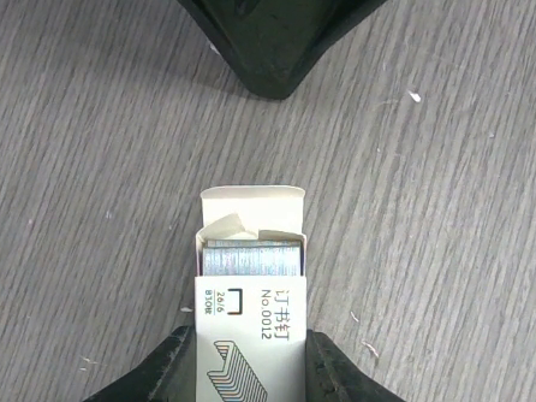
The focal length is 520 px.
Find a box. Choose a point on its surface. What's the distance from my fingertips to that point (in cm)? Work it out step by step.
Where the fingertips would meet: at (247, 342), depth: about 14.9 cm
Box: at (249, 306), depth: about 13.5 cm
Ahead = object depth - fingertip depth = 13.5 - 14.9 = -1.4 cm
Right of the fingertips: about 0.1 cm
Down from the fingertips: about -1.1 cm
Total distance = sqrt(ahead^2 + right^2 + down^2) = sqrt((-1.4)^2 + 0.1^2 + (-1.1)^2) = 1.8 cm
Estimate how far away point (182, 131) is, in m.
0.16
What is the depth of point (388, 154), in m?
0.16
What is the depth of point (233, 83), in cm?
15.8
